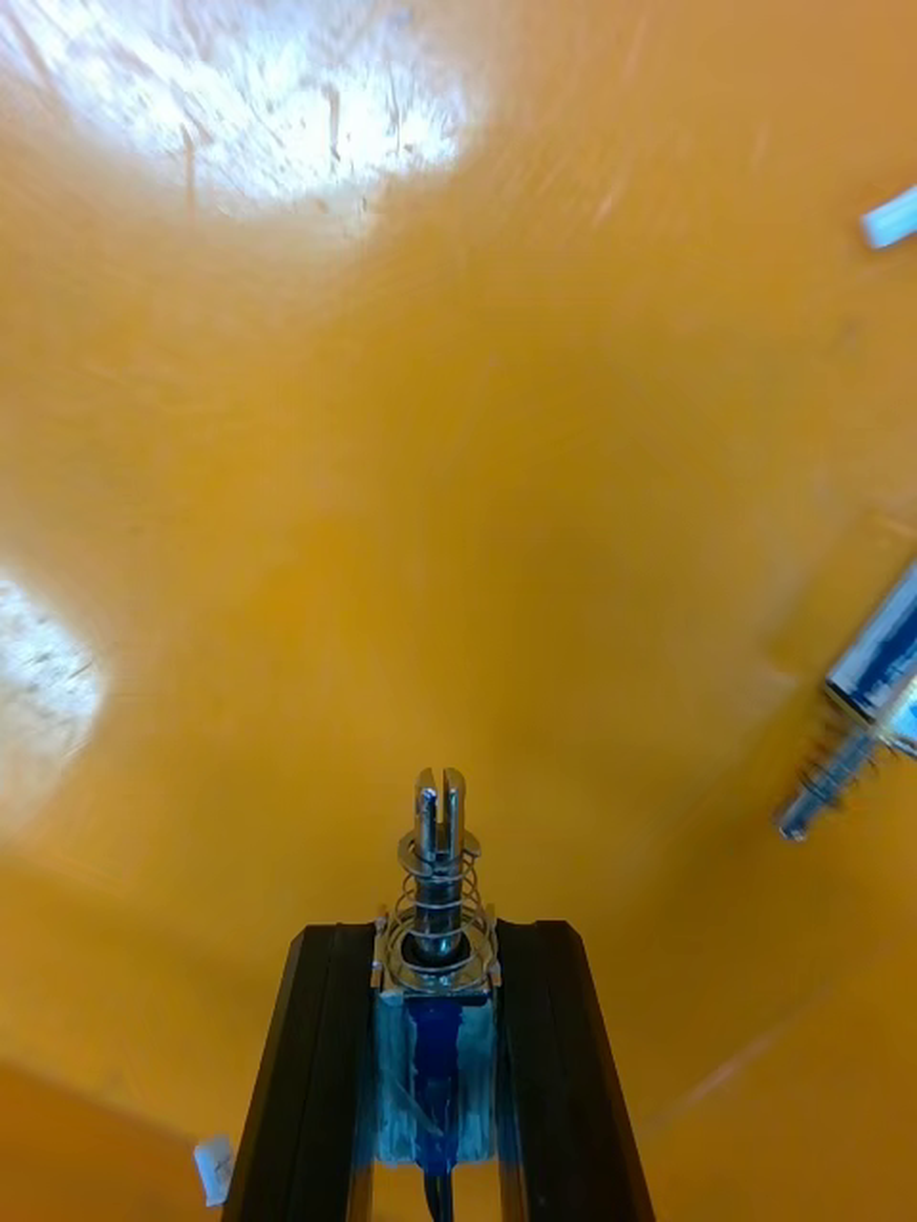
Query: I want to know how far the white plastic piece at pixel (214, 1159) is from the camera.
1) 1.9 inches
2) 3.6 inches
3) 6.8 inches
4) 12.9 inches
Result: 3
